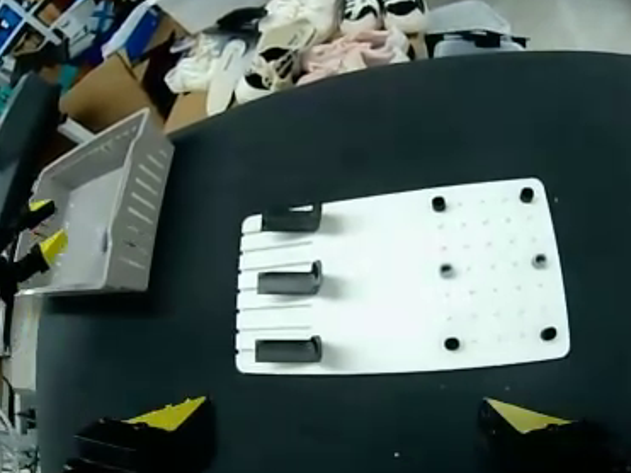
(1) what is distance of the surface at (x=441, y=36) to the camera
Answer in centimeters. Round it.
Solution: 115 cm
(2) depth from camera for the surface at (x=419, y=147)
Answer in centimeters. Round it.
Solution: 34 cm
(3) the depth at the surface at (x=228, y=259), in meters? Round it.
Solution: 0.38 m
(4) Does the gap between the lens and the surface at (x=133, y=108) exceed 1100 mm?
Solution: yes
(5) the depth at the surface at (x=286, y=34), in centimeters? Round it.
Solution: 74 cm
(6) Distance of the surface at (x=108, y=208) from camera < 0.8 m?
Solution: yes
